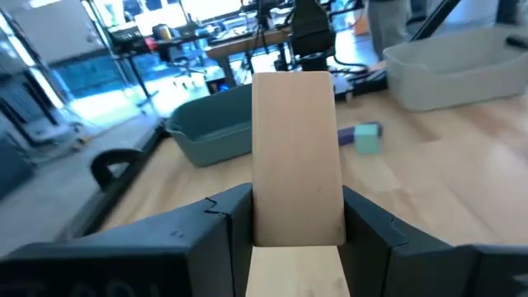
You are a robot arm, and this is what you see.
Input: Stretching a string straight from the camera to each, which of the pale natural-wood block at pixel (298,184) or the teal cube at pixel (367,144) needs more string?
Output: the teal cube
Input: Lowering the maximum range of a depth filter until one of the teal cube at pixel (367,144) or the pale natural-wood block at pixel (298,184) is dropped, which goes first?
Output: the teal cube
